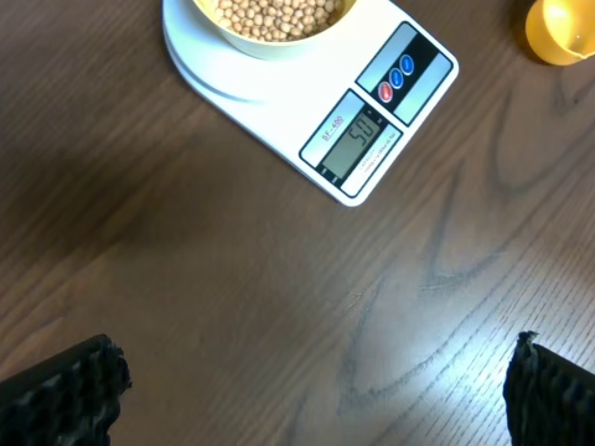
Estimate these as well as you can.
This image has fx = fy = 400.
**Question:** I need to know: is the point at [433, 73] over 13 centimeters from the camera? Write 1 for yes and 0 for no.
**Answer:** 1

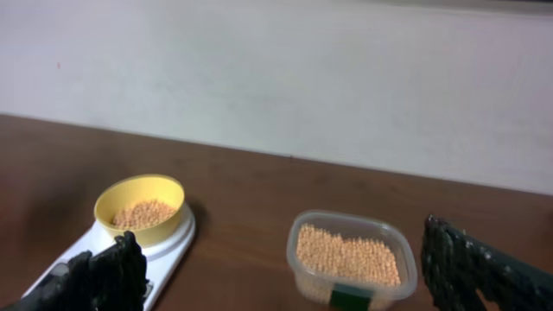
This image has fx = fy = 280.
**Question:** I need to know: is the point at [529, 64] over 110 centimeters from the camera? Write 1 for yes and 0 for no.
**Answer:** 0

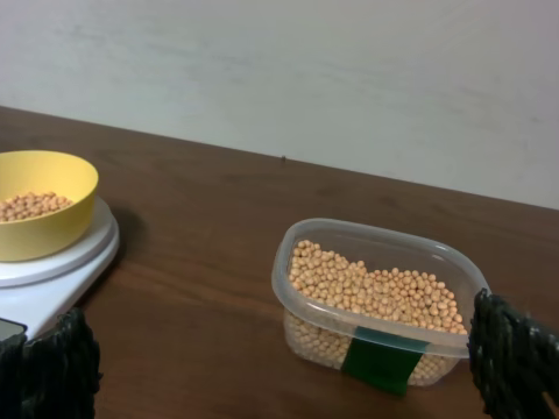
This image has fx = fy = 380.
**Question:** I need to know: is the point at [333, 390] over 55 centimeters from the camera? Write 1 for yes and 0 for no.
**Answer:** 0

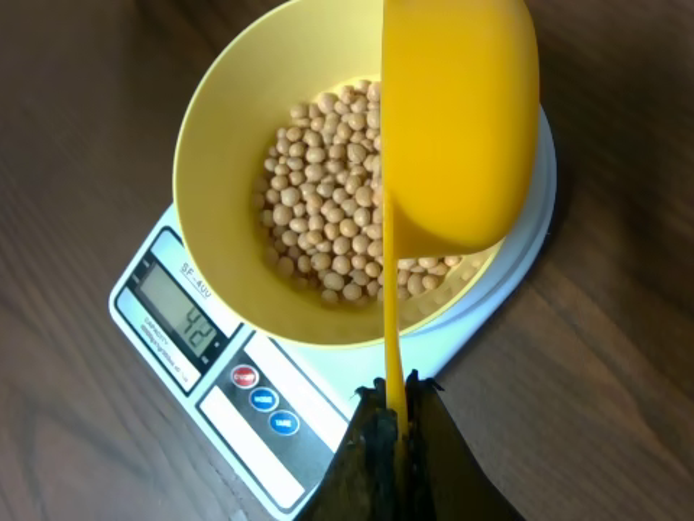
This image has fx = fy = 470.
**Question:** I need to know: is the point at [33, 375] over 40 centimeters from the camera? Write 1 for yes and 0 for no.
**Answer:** 0

